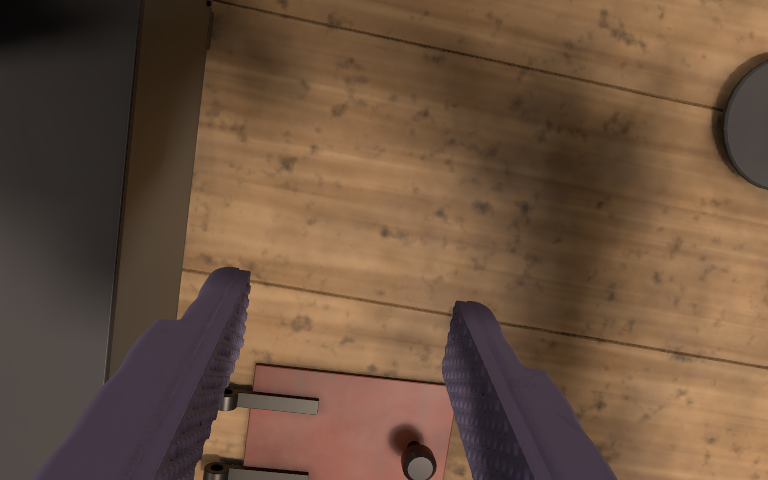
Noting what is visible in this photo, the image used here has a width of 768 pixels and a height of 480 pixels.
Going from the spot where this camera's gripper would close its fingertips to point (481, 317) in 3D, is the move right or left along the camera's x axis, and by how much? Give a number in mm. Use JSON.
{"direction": "right", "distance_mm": 38}

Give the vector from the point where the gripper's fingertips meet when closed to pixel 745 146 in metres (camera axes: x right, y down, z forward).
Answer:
(0.246, -0.086, 0.238)

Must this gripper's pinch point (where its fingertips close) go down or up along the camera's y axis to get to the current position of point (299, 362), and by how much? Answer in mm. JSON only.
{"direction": "down", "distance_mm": 56}

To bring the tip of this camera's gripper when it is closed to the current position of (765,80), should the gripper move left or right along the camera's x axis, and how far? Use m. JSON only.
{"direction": "right", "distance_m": 0.256}

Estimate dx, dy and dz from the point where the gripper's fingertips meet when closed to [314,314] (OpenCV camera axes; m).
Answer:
(-0.035, 0.024, 0.242)

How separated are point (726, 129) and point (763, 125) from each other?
0.082 ft

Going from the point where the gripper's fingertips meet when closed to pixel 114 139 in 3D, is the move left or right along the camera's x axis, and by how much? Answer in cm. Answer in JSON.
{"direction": "left", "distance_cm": 7.4}

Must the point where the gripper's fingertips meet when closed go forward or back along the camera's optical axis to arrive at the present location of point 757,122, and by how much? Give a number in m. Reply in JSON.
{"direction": "forward", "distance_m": 0.237}

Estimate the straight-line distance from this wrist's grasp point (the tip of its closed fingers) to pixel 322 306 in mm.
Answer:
244

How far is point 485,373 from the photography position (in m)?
0.160

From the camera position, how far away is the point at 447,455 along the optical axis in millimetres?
471

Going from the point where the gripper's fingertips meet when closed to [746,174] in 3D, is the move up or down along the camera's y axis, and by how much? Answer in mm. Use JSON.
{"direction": "up", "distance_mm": 68}

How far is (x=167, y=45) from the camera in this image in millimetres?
287

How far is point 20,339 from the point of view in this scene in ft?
0.724

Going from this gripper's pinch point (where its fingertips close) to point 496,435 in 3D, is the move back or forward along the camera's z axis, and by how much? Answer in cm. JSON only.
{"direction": "back", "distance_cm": 6.3}

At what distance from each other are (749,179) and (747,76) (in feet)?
0.217

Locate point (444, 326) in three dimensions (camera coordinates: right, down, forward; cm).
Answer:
(4.0, 5.8, 45.8)

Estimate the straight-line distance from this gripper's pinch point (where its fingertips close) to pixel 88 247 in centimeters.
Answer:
8.7

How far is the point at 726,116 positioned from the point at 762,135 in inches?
1.10

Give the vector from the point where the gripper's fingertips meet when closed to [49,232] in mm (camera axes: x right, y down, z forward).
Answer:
(-95, -27, 10)
